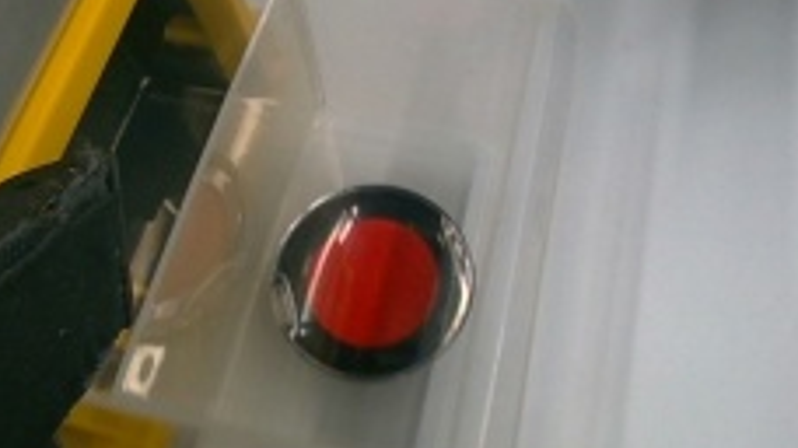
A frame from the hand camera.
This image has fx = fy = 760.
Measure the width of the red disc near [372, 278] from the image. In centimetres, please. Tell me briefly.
Maybe 3.8 cm.

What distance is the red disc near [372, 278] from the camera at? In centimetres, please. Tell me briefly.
Looks like 23.5 cm.

